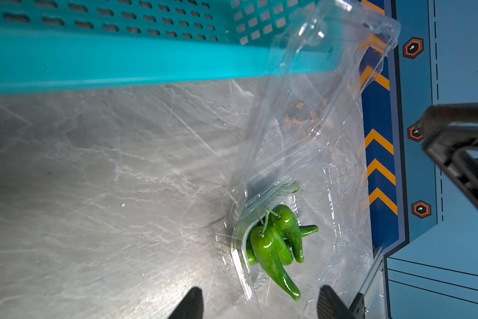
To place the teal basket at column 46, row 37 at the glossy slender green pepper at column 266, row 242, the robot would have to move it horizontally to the right in the image.
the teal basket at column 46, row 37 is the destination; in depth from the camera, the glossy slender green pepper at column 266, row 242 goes closer
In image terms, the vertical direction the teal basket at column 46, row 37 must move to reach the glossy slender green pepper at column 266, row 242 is down.
